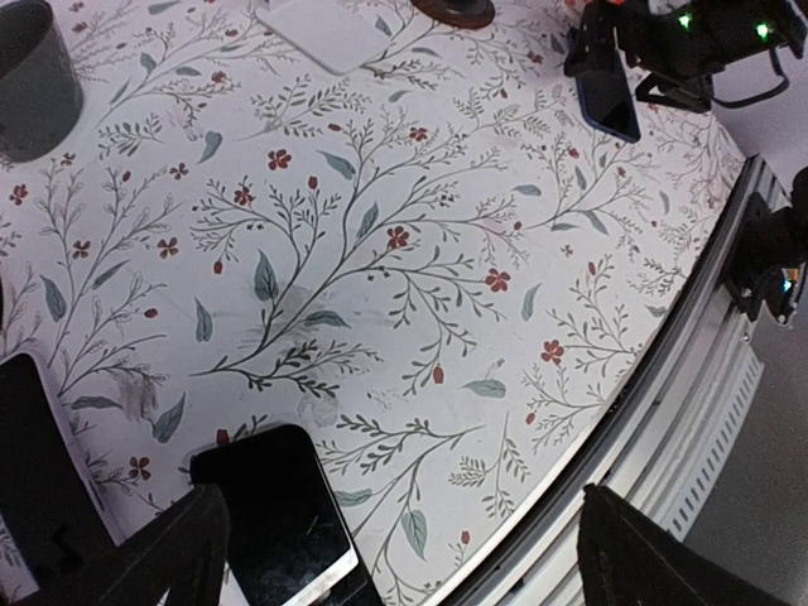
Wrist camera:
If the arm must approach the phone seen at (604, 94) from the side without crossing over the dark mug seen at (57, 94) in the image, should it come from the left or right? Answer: right
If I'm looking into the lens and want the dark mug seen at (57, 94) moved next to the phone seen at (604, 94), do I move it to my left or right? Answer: left
